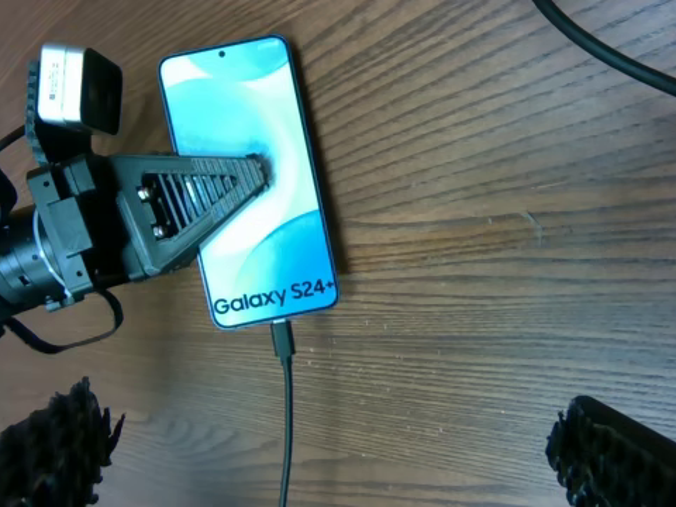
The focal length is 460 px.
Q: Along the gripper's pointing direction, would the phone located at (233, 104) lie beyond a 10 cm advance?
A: Yes.
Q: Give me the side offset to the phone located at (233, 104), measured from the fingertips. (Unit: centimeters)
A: Left by 6.6 cm.
